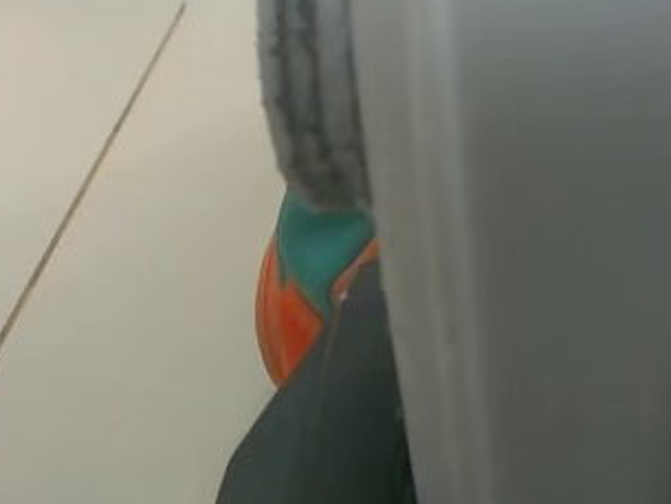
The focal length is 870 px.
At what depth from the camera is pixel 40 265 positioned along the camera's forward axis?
0.393m

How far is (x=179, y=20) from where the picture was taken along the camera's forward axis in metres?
0.560

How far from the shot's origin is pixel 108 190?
1.404 ft

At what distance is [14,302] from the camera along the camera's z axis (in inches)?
14.90
